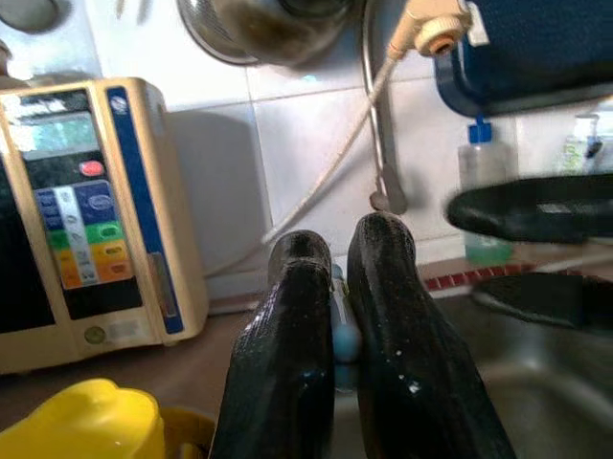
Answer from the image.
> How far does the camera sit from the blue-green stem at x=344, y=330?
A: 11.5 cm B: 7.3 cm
B
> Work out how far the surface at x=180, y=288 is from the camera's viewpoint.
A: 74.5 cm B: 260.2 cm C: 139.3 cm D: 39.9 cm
D
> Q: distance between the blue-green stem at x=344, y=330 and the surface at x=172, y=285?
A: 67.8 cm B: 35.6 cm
B
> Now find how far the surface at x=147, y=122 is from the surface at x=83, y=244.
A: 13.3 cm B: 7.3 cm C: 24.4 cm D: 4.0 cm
A
